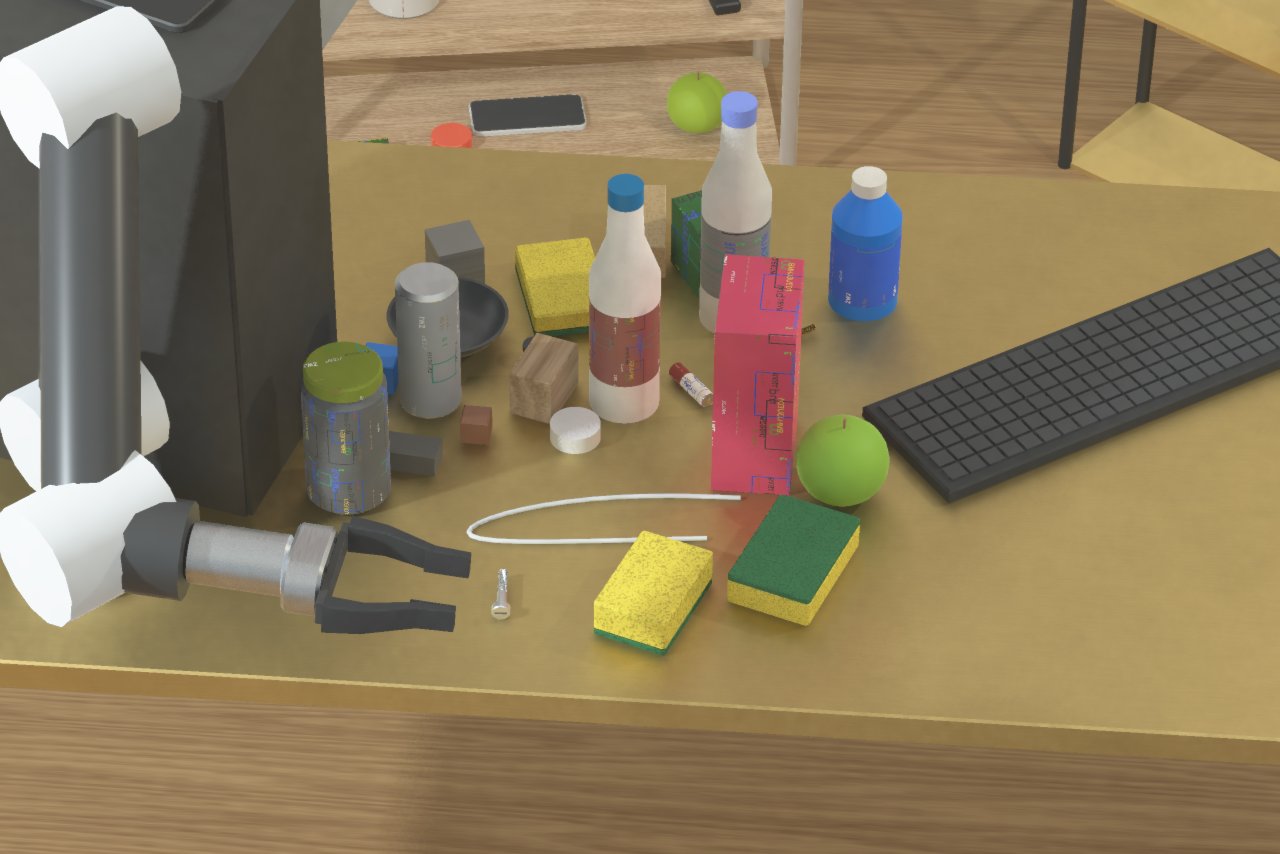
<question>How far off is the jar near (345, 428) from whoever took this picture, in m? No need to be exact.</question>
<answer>3.3</answer>
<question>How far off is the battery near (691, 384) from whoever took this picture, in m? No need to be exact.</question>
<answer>3.5</answer>
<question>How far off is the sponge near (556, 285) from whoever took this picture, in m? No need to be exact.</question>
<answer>3.6</answer>
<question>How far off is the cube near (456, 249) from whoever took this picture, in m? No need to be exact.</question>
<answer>3.6</answer>
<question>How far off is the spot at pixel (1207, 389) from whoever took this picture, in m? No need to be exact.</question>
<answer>3.5</answer>
